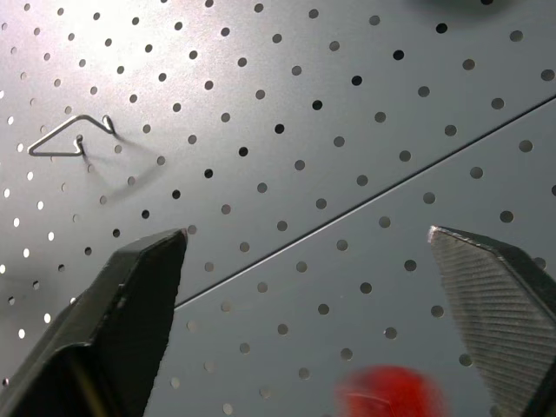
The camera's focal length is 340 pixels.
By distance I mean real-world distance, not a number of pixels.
* **the point at x=258, y=152–the point at x=391, y=314 distance:** 12 centimetres
* **deeper object, the point at x=162, y=271 vs the point at x=306, y=383:** the point at x=306, y=383
* **the point at x=49, y=282 depth estimate:** 25 centimetres
* **nearest pick (the point at x=391, y=314, the point at x=245, y=106):** the point at x=391, y=314
* **depth at the point at x=258, y=152:** 21 centimetres
